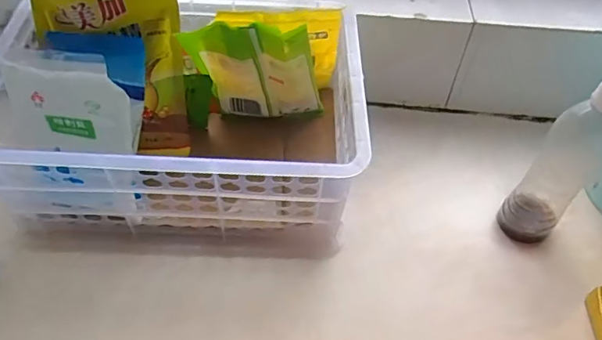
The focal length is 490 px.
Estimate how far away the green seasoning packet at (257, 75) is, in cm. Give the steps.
Opposite edges: (180, 44), (310, 45)
Physical size: about 13.6 cm
Size in the image = sqrt((310 - 180)^2 + (45 - 44)^2) = 130 px
Depth = focal length * physical size / size in the image = 490 * 13.6 / 130 = 51.3 cm
